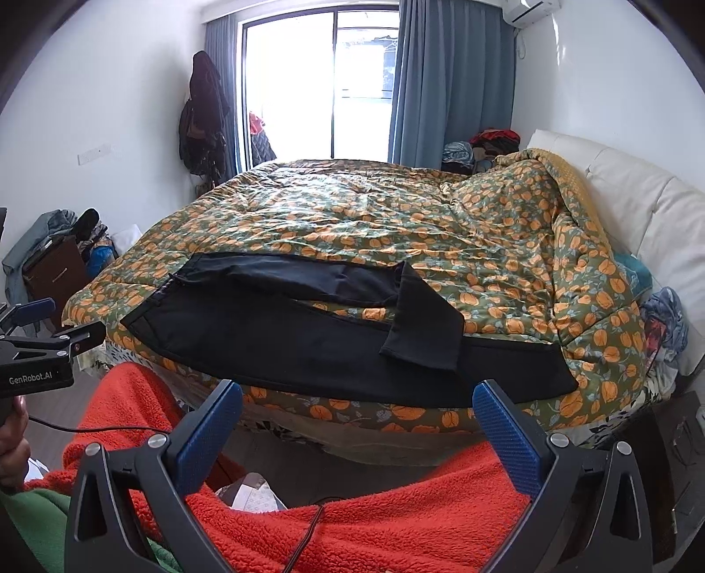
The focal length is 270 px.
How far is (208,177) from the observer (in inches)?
86.79

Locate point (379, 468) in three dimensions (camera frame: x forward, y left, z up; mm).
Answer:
(675, -62, -478)

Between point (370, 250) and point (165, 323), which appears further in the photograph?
point (370, 250)

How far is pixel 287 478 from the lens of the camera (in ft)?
2.08

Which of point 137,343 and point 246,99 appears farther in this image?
point 246,99

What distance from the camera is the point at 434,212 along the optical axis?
1.01m

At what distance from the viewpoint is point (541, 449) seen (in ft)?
0.20

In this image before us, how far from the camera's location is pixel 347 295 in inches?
21.92

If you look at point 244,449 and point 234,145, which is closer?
point 244,449

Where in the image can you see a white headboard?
[639, 207]

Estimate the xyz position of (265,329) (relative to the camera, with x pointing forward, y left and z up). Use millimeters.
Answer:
(463, 166, -48)

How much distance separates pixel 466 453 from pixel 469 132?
2614mm

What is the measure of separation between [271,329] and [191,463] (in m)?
0.41

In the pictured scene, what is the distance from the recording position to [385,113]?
2142mm

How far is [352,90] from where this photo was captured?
2067 millimetres

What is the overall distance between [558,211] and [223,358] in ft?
3.82

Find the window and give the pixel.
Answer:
(288,92)

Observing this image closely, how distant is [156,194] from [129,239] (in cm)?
58.0

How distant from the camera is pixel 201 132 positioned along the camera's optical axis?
5.886ft
